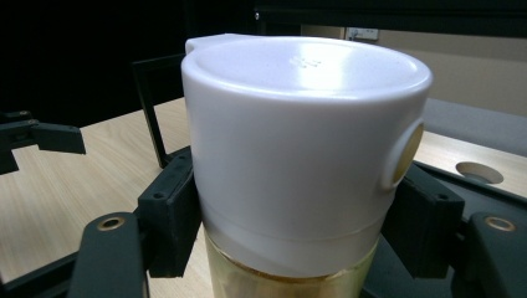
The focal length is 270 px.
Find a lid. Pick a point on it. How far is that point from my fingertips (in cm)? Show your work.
Where the fingertips would meet: pixel (284, 170), depth ≈ 11.2 cm
Lid: pixel (298, 135), depth ≈ 4.3 cm
Ahead = object depth - fingertip depth = 4.3 - 11.2 = -6.9 cm
Right of the fingertips ≈ -0.3 cm
Down from the fingertips ≈ -1.0 cm
Straight-line distance = √(ahead² + right² + down²) = √((-6.9)² + (-0.3)² + (-1.0)²) = 7.0 cm
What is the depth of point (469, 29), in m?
0.266
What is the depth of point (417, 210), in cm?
7.1
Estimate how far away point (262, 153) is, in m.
0.046
